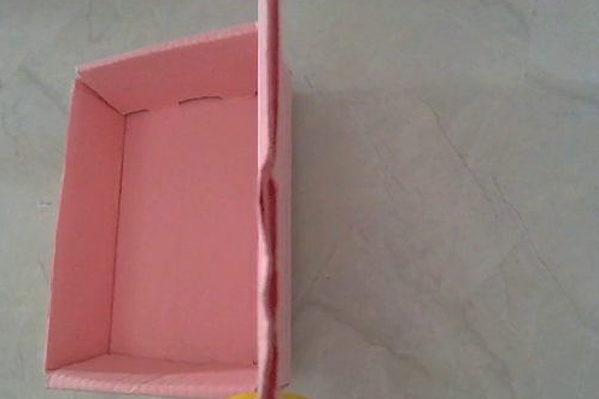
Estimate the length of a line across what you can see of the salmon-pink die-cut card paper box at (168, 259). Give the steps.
Actual span ≈ 15.2 cm
Edge pixels: (166, 395), (172, 43)
Apparent span = sqrt((172 - 166)^2 + (395 - 43)^2) = 352 px
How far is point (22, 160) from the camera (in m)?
0.285
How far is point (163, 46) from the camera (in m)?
0.215
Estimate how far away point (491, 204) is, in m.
0.213
